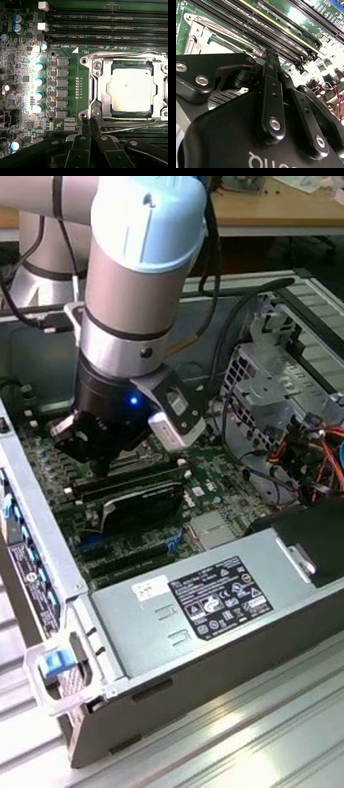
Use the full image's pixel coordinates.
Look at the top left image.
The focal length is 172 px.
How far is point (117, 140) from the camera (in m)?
0.11
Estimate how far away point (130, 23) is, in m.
0.18
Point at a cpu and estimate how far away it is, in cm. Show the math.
Pixel: (132, 89)
Endpoints: (106, 90), (151, 90)
Size in the image = 151 - 106 = 45 px
Actual size ~ 4.4 cm
Depth = focal length * actual size / size in the image = 172 * 4.4 / 45 = 16.8 cm
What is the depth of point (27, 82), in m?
0.18
